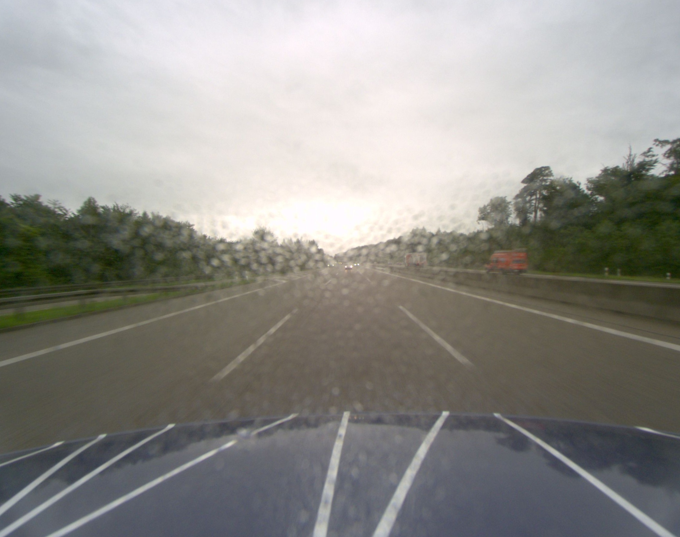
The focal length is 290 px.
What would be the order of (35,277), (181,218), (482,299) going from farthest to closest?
(181,218) → (35,277) → (482,299)

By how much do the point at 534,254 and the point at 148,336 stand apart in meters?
34.1

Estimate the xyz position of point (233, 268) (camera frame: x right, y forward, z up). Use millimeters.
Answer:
(-16962, 47140, -96)

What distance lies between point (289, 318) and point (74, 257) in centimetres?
4025

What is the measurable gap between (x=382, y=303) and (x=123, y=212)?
51.6 m

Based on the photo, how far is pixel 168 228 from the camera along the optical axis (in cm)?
4842

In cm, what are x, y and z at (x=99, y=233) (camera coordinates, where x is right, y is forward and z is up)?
(-3307, 4126, 480)

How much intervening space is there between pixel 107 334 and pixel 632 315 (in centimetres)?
1357

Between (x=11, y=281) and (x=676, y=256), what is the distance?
210 ft

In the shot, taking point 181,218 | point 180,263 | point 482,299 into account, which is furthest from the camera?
point 181,218

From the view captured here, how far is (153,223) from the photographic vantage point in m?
47.5

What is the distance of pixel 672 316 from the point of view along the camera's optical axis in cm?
658

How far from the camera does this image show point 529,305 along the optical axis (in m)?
10.2

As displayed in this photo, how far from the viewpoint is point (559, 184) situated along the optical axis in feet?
237

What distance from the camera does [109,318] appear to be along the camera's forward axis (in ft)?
32.8

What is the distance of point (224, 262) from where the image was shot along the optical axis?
46.2 meters

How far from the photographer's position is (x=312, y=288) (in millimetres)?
19243

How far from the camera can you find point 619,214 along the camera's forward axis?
2151 inches

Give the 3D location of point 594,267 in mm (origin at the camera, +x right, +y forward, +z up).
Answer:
(37143, 41564, 200)

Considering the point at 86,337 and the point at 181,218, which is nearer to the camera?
the point at 86,337

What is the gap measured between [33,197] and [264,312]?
45.4 m

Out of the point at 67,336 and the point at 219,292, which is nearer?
the point at 67,336

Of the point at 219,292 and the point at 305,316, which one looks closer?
the point at 305,316
